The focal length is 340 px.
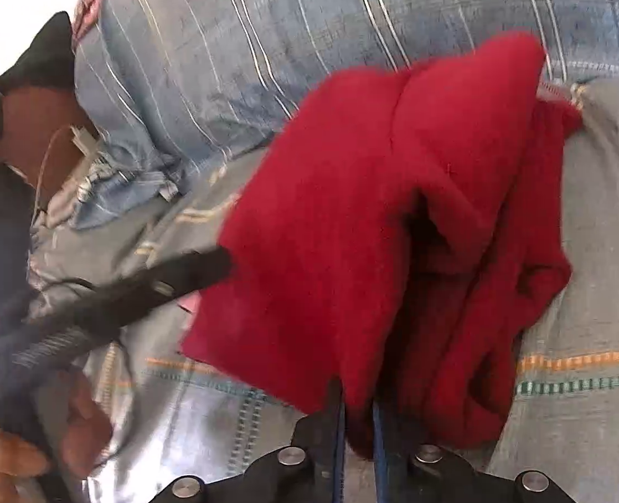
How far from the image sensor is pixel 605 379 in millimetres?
81

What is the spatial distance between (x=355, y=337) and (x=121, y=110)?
625mm

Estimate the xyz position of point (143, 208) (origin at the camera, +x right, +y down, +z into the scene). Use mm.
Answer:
(-289, -82, 542)

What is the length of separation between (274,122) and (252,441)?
1.282 ft

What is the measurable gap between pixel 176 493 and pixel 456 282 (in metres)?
0.11

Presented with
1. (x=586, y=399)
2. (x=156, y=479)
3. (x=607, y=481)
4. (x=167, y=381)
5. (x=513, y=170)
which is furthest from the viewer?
(x=167, y=381)

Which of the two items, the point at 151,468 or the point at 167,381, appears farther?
the point at 167,381

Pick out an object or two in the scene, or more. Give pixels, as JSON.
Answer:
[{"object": "red cloth", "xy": [405, 219]}]

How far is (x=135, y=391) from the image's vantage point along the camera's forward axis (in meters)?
0.25

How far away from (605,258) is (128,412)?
34.0 cm

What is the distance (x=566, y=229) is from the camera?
128 millimetres

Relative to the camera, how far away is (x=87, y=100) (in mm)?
535

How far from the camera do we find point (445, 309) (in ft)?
0.36

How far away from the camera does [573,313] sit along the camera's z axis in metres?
0.10

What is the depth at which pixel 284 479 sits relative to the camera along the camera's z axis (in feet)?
0.22

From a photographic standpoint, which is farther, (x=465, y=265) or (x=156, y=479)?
(x=156, y=479)

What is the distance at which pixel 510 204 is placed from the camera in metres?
0.12

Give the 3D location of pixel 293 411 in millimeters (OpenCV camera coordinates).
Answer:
(-9, 79, 157)
